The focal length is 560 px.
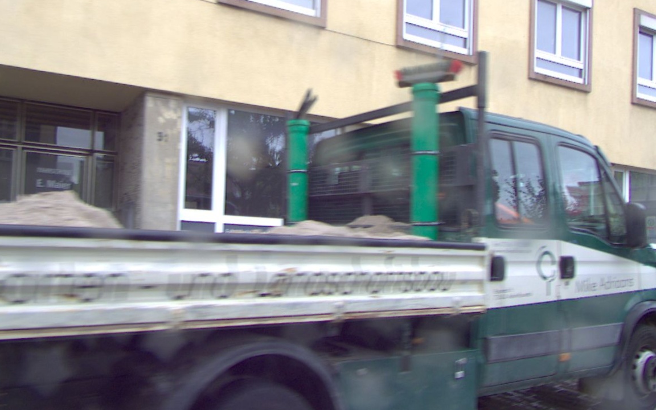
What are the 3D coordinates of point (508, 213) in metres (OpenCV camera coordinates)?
(1.23, 0.06, 4.06)

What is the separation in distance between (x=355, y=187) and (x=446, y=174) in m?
0.89

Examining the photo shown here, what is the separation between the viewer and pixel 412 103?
3.71 meters

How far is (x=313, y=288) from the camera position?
2.73 m

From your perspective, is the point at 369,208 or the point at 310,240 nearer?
the point at 310,240

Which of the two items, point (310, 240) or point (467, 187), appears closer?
point (310, 240)

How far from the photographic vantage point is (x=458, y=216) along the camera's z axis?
362 centimetres

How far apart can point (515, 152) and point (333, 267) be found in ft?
6.55

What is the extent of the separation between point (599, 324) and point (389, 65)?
8.30ft

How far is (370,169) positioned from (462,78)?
101 centimetres

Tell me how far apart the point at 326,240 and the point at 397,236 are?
21.4 inches

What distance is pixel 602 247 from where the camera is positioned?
4651 millimetres

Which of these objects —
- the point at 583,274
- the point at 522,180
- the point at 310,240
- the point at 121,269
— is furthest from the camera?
the point at 583,274

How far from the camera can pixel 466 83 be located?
3652 mm

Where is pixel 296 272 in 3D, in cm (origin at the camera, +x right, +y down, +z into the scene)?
(-15, 30, 262)

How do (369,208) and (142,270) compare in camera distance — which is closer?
(142,270)

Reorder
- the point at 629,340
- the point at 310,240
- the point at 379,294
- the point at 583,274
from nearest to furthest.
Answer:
the point at 310,240, the point at 379,294, the point at 583,274, the point at 629,340

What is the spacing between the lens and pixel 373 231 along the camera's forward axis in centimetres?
340

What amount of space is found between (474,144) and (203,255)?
1941 millimetres

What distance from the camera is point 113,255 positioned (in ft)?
7.03

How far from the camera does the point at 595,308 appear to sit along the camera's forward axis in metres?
4.60

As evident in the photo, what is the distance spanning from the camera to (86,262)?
6.72 ft

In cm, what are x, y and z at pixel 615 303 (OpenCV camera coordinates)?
(226, 76, 476)
